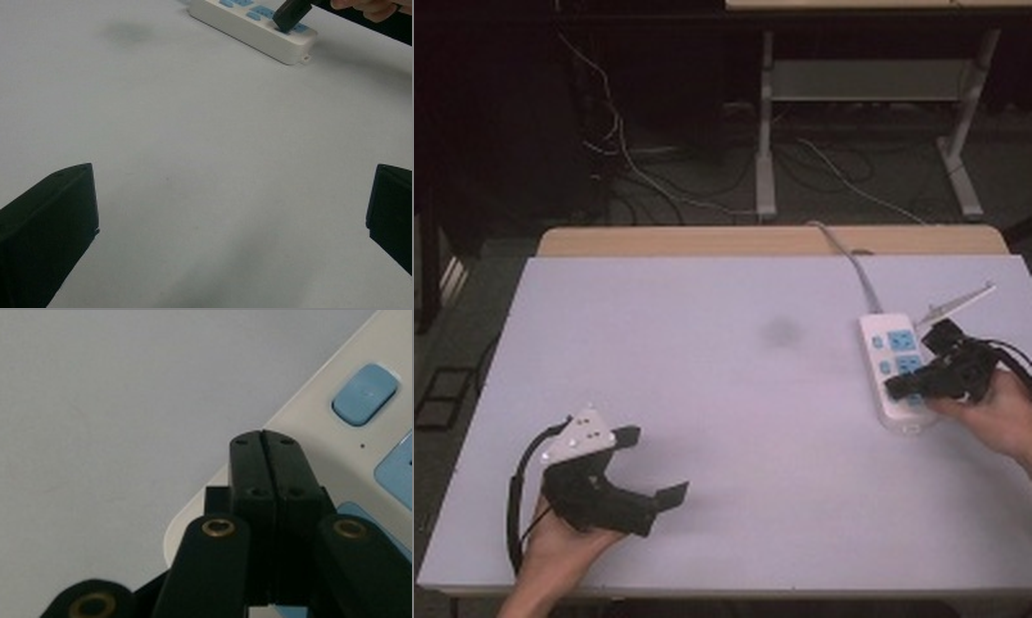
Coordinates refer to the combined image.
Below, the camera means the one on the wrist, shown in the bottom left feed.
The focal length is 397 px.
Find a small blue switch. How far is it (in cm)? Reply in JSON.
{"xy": [365, 394], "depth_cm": 10.9}
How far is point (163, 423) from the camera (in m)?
0.152
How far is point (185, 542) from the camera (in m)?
0.067
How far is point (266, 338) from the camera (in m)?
0.152
